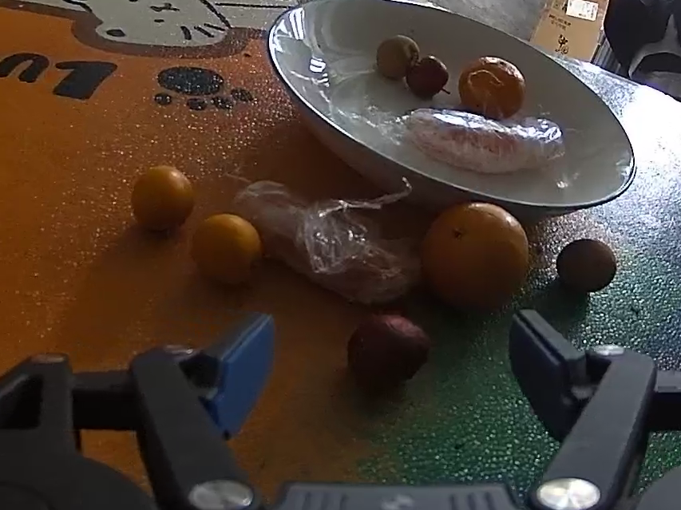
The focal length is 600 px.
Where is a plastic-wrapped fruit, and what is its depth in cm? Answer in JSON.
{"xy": [335, 244], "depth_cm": 19.8}
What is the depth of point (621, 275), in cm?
27.9
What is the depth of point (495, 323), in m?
0.228
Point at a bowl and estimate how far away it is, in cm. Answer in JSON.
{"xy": [322, 23], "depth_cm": 33.5}
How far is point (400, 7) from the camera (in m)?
0.374
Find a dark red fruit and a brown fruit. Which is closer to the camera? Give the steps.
Dark red fruit: at (389, 352), depth ~ 18.0 cm
Brown fruit: at (587, 263), depth ~ 24.8 cm
Compare the depths: 18.0 < 24.8
Answer: dark red fruit
